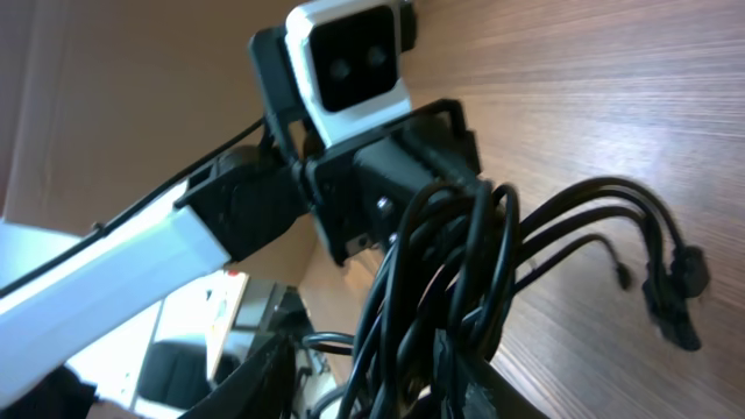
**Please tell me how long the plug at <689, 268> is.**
about 3.3cm

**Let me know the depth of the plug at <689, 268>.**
about 25.8cm

